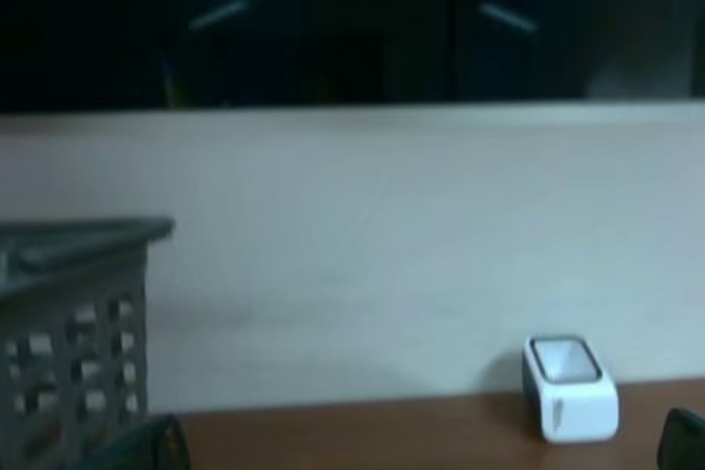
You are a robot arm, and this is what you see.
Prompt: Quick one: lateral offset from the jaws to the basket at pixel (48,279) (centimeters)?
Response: left: 17.7 cm

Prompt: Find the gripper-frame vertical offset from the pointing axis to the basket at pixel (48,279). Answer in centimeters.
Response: down: 3.1 cm

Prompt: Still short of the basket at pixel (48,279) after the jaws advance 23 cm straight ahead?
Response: no

